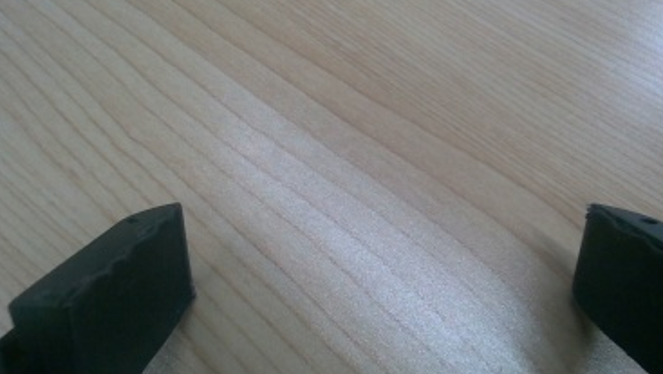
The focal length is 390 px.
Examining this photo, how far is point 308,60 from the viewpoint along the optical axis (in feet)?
0.43

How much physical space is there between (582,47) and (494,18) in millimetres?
31

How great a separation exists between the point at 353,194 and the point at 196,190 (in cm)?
4.3

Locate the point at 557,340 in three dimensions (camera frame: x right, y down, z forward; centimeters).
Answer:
(5.3, 3.6, 8.9)

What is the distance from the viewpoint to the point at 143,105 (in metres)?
0.12

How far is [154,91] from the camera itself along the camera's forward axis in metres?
0.13

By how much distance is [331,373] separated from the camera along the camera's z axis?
8.8cm

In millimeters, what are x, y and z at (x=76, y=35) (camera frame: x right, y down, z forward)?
(-89, -53, 140)

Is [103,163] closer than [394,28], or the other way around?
[103,163]

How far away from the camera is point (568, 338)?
0.09 meters

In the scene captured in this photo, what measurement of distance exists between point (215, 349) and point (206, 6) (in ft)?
0.39

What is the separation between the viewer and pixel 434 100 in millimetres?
122

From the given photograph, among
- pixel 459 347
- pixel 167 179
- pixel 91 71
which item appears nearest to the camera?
pixel 459 347

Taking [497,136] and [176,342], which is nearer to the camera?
[176,342]

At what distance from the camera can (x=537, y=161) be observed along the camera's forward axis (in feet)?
0.36

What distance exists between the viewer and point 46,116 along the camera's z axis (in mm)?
124

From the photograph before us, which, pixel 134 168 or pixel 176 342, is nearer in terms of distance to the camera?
pixel 176 342

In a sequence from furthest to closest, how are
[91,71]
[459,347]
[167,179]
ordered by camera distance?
[91,71] > [167,179] > [459,347]

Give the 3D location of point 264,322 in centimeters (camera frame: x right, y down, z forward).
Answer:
(-1.6, 3.2, 9.3)

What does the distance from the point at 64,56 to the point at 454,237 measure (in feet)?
0.46

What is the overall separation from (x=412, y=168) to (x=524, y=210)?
0.03 metres

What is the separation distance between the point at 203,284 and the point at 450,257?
62 mm

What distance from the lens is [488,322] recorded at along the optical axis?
91 millimetres
